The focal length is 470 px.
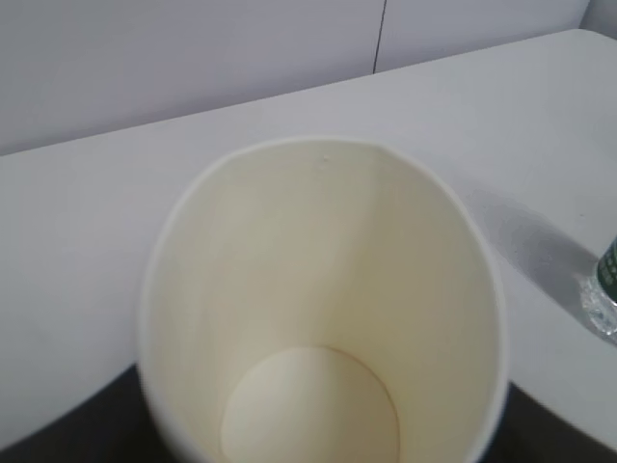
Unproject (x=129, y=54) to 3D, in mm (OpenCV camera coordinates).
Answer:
(-142, -128, 379)

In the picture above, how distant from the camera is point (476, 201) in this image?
0.36 metres

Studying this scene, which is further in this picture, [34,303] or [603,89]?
[603,89]

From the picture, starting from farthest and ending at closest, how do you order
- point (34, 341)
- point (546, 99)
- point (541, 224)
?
point (546, 99)
point (541, 224)
point (34, 341)

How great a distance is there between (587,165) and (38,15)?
1.443ft

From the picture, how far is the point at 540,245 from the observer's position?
32.8 cm

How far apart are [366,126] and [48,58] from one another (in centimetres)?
25.8

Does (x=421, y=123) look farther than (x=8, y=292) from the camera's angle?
Yes

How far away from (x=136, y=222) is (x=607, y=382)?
29.2cm

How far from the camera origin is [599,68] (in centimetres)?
56.9

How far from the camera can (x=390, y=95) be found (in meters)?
0.48

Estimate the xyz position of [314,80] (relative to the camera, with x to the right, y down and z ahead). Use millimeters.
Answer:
(6, -141, 495)

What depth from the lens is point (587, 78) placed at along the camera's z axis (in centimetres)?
54.1

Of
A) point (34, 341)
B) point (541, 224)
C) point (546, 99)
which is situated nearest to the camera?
point (34, 341)

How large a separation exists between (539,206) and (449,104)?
156 mm

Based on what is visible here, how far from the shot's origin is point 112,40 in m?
0.36

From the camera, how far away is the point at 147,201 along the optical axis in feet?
1.09

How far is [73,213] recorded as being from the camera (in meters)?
0.32

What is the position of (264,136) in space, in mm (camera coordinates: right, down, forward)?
(-38, -68, 406)

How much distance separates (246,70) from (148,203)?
0.584 ft

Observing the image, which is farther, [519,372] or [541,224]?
[541,224]

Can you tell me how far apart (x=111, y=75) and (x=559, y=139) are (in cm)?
39.2

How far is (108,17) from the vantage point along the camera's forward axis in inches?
13.96
